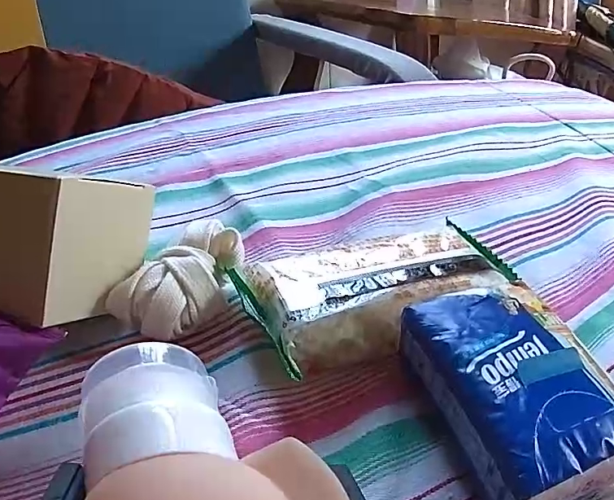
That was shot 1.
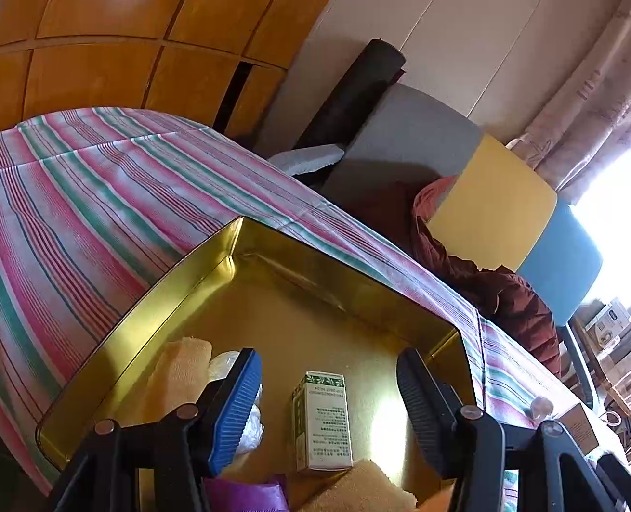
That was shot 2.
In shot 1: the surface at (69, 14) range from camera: 28 in
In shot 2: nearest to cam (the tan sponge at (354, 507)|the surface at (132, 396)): the tan sponge at (354, 507)
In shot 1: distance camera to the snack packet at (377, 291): 6 in
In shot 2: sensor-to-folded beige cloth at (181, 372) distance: 5 in
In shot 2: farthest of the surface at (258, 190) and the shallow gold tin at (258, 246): the surface at (258, 190)
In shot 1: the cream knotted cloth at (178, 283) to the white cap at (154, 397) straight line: 3 in
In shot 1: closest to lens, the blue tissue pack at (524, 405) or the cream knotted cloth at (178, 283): the blue tissue pack
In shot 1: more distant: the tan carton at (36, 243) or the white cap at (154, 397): the tan carton
